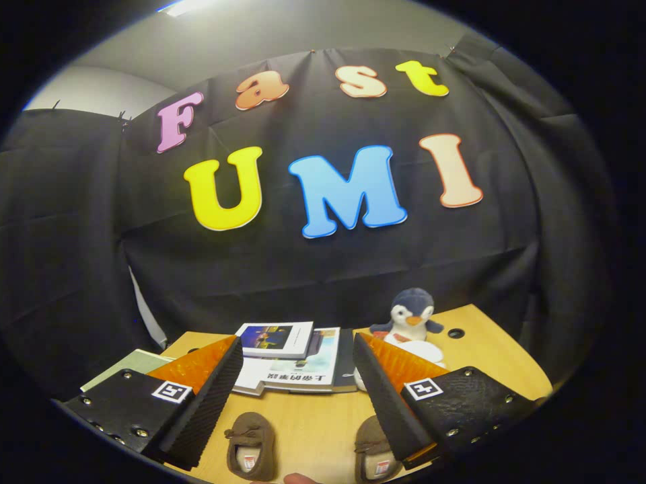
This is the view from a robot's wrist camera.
The distance between the lens and the surface at (373, 295) is 73.1 cm.
The vector from the surface at (164, 197) to the surface at (237, 227) has a length of 40.2 cm.
The depth of the surface at (352, 319) is 75.3 cm.
The surface at (164, 197) is at a depth of 74.7 cm.
The actual distance between the surface at (327, 254) and the surface at (159, 179) is close to 81.1 cm.
In camera coordinates, the surface at (237, 227) has a depth of 73.8 cm.
From the lens, the surface at (159, 179) is about 74.0 cm away.
